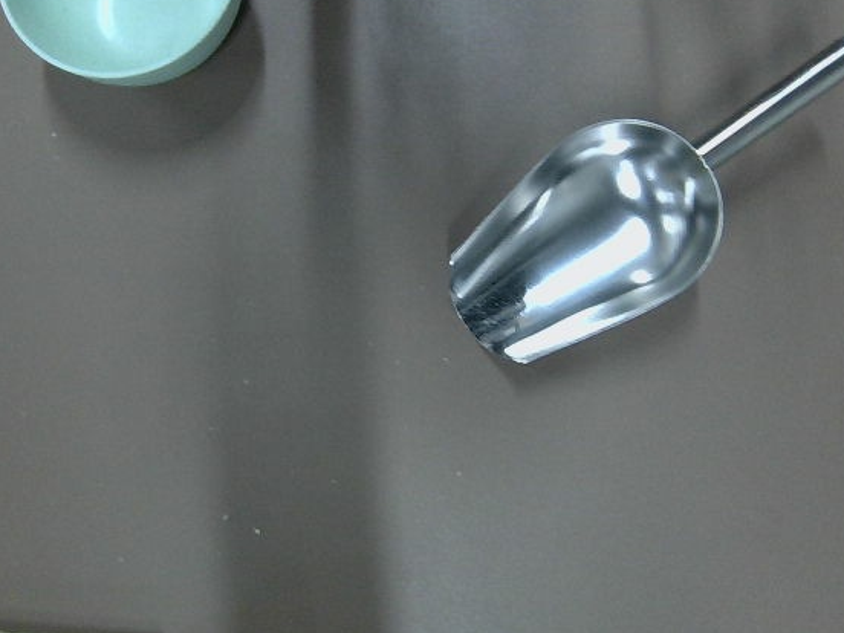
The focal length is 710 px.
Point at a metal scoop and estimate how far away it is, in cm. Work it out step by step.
Pixel: (610, 227)
Edge pixels: (631, 120), (701, 271)
Span in the image = √((701 - 631)² + (271 - 120)²) = 166 px
Physical span ≈ 8.5 cm
Distance from the camera = focal length × physical span / span in the image = 710 × 8.5 / 166 = 36.4 cm
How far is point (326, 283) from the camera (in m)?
0.408
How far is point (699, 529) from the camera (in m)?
0.383
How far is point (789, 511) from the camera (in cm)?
38.1
